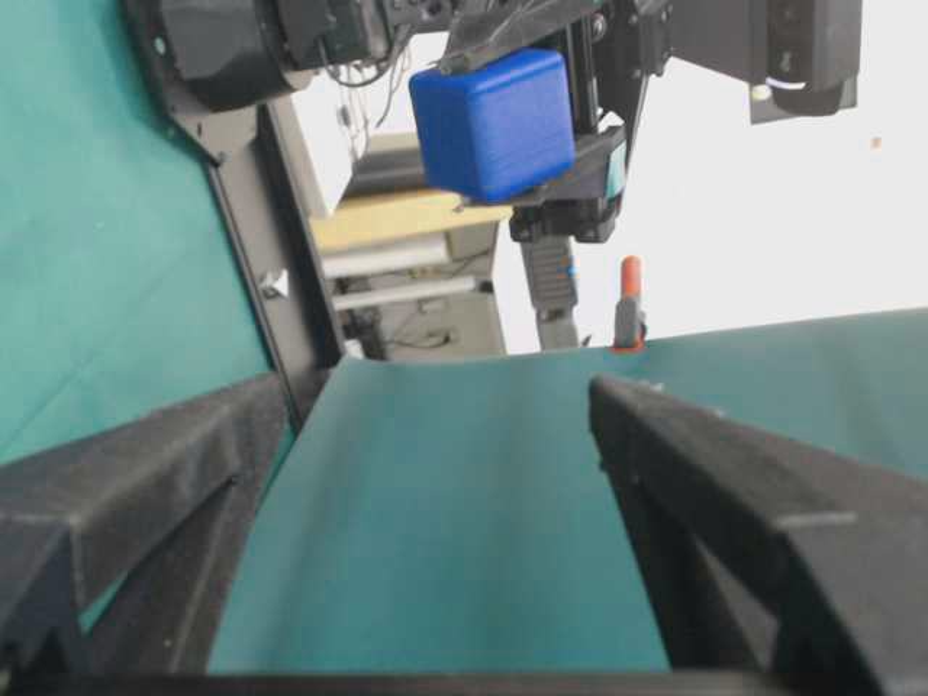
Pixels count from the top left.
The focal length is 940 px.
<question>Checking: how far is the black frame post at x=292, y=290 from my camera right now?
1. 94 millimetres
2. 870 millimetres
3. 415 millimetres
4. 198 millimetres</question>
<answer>2</answer>
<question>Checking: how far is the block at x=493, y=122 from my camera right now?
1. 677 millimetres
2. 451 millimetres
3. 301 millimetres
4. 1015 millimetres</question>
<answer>3</answer>
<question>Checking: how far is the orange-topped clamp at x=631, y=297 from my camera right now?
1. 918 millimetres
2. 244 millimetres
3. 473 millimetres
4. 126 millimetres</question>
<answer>1</answer>
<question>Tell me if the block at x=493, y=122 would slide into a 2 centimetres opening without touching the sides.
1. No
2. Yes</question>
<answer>1</answer>
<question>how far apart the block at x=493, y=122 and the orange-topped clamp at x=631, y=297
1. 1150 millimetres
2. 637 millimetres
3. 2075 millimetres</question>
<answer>2</answer>
